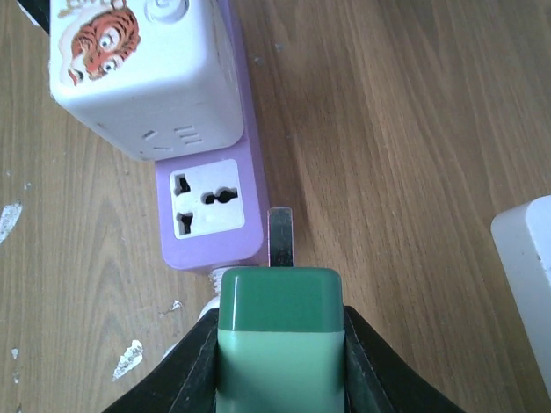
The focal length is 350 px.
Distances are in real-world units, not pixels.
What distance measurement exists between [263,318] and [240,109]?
0.10 metres

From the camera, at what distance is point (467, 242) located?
167 millimetres

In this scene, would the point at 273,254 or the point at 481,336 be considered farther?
the point at 481,336

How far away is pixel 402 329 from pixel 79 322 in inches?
6.72

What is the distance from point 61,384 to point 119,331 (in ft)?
0.13

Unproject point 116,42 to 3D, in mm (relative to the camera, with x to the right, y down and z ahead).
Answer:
(-52, -54, 113)

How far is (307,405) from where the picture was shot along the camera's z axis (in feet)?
0.22

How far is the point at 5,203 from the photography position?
0.704 ft

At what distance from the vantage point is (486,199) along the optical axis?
0.558ft

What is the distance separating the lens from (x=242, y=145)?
0.16m

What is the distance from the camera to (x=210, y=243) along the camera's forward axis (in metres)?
0.15

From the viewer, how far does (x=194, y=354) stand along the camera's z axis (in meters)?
0.07

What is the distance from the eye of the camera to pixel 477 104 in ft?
0.60

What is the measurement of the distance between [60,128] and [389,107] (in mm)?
205

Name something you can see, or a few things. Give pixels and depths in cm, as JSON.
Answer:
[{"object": "green plug", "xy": [280, 339], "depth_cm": 6.8}, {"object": "metal prong", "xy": [280, 235], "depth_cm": 9.1}]

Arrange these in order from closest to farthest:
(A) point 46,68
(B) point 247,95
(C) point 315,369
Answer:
(C) point 315,369 → (B) point 247,95 → (A) point 46,68

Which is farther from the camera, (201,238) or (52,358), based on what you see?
(52,358)

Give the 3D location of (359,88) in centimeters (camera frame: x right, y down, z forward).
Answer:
(4.8, -6.7, 19.5)
